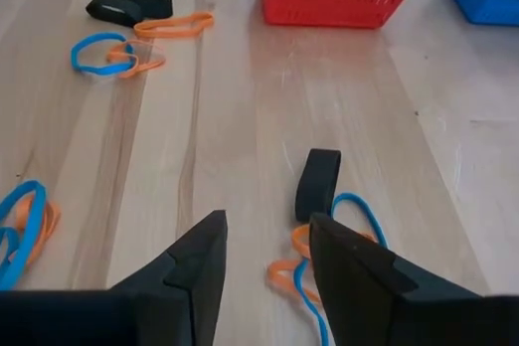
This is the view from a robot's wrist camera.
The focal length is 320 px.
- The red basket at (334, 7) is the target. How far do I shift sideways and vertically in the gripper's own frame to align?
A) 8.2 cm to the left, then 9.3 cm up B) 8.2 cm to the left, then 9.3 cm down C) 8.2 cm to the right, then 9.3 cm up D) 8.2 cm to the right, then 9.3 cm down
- C
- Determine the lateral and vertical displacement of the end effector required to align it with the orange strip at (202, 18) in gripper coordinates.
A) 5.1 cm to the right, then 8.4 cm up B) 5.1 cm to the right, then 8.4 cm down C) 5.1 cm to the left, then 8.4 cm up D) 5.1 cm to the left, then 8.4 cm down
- C
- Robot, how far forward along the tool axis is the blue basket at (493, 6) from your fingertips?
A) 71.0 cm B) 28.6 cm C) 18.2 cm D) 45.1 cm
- B
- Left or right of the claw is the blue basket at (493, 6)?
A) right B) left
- A
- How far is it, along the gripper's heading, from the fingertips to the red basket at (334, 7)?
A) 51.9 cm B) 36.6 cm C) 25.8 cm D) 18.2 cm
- C
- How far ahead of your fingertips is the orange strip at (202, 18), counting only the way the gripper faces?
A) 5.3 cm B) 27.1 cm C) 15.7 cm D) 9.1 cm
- B
